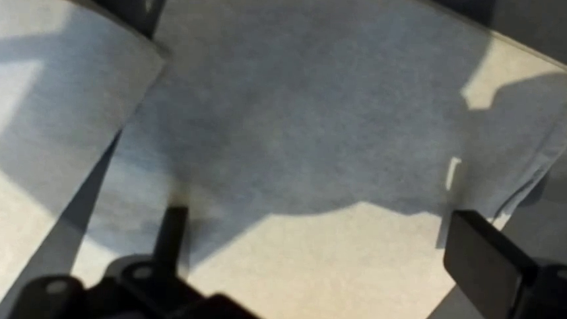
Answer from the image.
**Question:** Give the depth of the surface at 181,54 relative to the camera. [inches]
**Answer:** 5 in.

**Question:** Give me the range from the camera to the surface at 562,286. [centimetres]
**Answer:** Close to 12 cm.

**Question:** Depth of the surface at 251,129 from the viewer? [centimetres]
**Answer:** 15 cm, roughly.

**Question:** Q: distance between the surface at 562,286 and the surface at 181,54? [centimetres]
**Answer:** Straight line: 11 cm.

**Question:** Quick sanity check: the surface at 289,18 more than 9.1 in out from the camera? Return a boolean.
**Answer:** False

